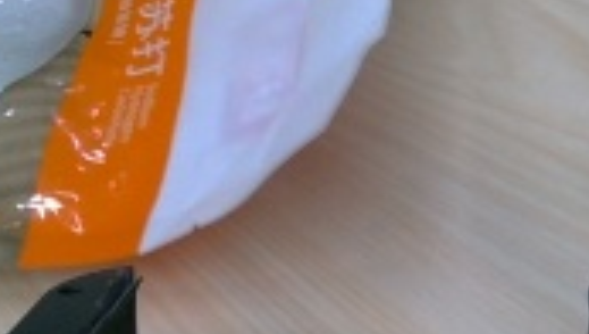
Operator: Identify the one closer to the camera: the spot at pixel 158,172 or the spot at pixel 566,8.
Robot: The spot at pixel 158,172.
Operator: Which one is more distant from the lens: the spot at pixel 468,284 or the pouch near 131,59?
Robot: The pouch near 131,59.
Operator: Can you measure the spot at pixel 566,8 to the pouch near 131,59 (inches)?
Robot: 4.8 inches.
